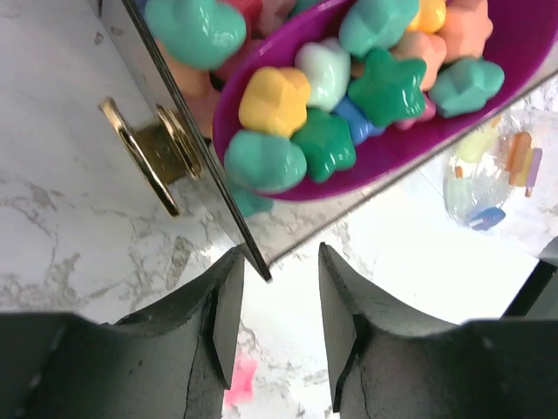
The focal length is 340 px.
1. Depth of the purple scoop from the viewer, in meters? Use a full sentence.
The camera is separated from the purple scoop by 0.12 metres.
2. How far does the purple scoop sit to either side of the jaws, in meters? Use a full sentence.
Laterally, the purple scoop lies away from the gripper tips by 0.09 metres right.
